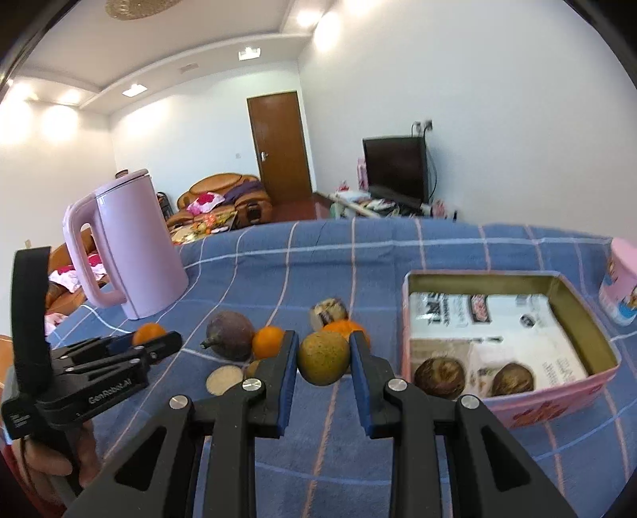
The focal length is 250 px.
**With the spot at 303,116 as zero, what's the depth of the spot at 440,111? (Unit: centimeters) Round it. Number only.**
-251

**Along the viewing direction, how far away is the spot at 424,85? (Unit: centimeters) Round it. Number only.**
113

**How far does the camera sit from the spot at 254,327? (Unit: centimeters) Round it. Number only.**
27

